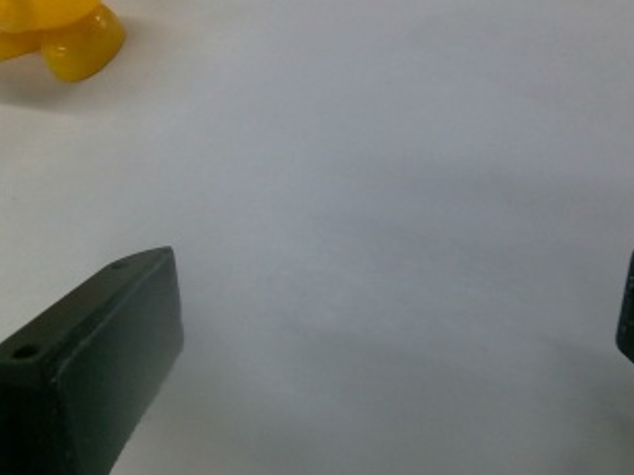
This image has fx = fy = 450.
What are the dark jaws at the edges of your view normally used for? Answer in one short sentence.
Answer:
They are used for gripping and holding objects.
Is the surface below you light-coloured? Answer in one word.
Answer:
Yes
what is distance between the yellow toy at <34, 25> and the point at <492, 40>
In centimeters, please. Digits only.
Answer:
19.9
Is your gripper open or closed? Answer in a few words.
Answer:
It is open.
